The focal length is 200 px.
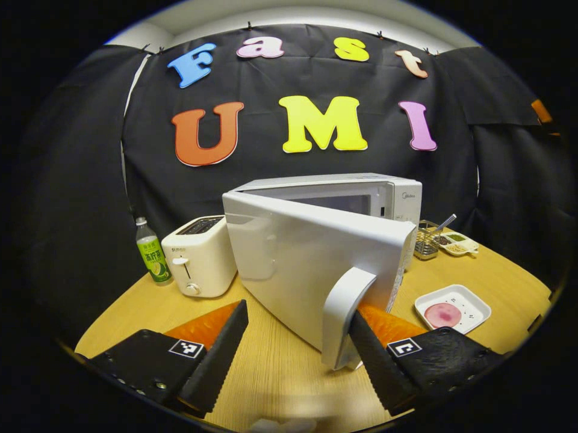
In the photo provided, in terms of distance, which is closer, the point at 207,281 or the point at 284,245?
the point at 284,245

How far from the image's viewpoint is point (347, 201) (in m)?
0.375

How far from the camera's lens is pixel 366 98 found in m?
0.640

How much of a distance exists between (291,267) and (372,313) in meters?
0.106

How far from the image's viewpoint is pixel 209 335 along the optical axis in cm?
8.5

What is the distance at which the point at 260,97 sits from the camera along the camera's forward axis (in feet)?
2.044

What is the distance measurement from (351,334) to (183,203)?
0.731 metres

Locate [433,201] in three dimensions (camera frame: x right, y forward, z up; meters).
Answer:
(0.665, 0.704, 0.084)

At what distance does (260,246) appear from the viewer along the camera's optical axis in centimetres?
24.5

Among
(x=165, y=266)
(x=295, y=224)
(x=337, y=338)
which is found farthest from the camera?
(x=165, y=266)

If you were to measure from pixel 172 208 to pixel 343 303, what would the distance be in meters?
0.745

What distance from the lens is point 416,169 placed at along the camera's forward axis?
682 mm

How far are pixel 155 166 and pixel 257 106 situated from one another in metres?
0.485

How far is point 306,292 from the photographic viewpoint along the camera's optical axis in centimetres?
18.7

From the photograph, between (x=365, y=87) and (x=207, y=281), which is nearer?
(x=207, y=281)

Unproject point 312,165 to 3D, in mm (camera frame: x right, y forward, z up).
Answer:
(88, 699, 218)

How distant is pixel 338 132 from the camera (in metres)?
0.672

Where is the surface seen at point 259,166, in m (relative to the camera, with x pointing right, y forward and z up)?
(-0.110, 0.679, 0.206)

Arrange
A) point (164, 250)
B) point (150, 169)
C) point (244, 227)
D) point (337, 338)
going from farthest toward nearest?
point (150, 169) > point (164, 250) > point (244, 227) > point (337, 338)

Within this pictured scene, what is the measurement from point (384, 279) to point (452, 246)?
1.779 ft

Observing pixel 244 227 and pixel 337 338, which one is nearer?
pixel 337 338

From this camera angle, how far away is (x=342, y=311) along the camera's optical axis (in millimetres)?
114

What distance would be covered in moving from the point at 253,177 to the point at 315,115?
0.373 metres
